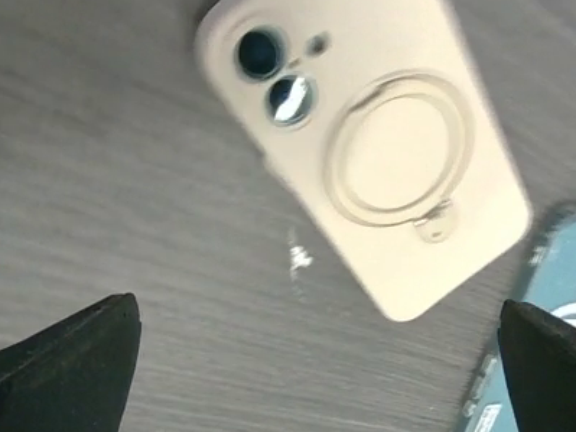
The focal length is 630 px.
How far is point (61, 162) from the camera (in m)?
0.188
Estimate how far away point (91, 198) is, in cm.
19.8
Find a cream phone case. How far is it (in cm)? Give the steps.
Pixel: (393, 165)
Opposite edges: (283, 181), (467, 52)
Size in pixels = √((467 − 283)² + (181 − 52)²) = 225 px
Actual size ≈ 7.6 cm
Distance from the camera = focal length × actual size ÷ size in pixels = 630 × 7.6 ÷ 225 = 21.3 cm
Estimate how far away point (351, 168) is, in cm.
21.5
